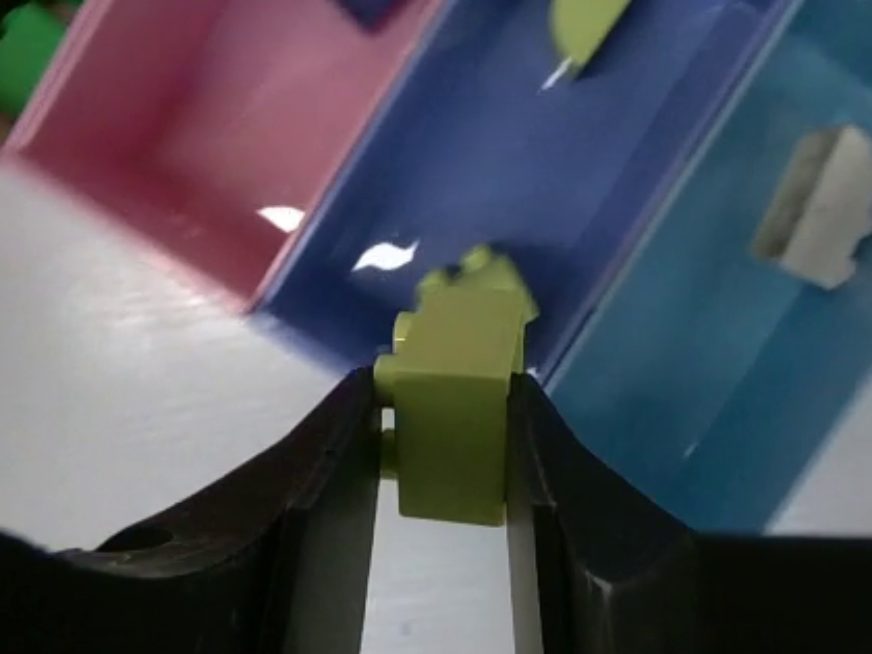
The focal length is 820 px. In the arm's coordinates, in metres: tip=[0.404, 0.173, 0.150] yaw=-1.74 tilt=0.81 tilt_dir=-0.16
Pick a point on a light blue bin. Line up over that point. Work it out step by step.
Light blue bin: at (713, 368)
Spot straight below the gripper: (443, 393)
Gap right in the image ≈ 0.085 m
Gap up in the image ≈ -0.017 m (measured in the arm's xy plane; from this camera angle, the point appears above the landing spot)
Image right, in the arm's axes = (cos(yaw), sin(yaw)) = (cos(-1.74), sin(-1.74)) = (-0.168, -0.986)
Image up, in the arm's axes = (-sin(yaw), cos(yaw)) = (0.986, -0.168)
Move = gap right × image right + gap up × image up = 0.085 × (-0.168, -0.986) + (-0.017) × (0.986, -0.168) = (-0.031, -0.081) m
Target = tip + move = (0.404, 0.173) + (-0.031, -0.081) = (0.373, 0.092) m
Distance to move = √((-0.031)² + (-0.081)²) = 0.087 m
Already lined up (within 0.02 m)? 0.087 ≥ 0.02, so no
